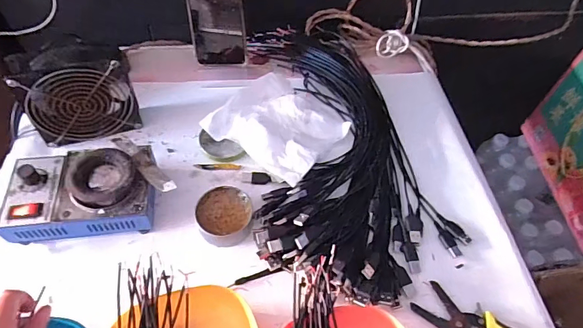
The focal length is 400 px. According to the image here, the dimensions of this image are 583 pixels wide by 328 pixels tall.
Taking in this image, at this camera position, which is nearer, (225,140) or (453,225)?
(453,225)

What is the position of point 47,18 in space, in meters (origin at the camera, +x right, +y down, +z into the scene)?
(-0.350, -0.208, 0.579)

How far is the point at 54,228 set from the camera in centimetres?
42.4

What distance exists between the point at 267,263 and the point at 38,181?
10.52 inches

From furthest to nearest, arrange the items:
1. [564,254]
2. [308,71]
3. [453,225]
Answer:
1. [564,254]
2. [308,71]
3. [453,225]

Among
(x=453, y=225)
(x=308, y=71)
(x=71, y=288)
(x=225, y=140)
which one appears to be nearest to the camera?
(x=71, y=288)

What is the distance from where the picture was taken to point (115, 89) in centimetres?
49.2

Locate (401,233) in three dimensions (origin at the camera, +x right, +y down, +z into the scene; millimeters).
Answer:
(126, 80, 466)

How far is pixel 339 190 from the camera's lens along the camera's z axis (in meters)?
0.490

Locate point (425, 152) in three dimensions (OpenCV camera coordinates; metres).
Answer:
(0.182, -0.015, 0.550)

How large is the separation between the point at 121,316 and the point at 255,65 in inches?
15.51

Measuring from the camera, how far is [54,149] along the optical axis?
526 millimetres

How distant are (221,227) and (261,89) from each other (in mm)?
203

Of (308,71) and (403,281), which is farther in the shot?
(308,71)

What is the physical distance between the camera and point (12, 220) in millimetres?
415

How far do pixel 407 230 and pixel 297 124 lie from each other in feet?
0.654

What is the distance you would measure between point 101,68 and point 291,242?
0.292m

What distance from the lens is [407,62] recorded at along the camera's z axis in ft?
2.115

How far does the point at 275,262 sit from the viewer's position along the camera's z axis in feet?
1.416

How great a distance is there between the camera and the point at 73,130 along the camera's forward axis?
505 millimetres

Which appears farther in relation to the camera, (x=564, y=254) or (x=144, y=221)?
(x=564, y=254)

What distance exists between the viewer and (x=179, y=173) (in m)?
0.505

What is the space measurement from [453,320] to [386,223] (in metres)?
0.122
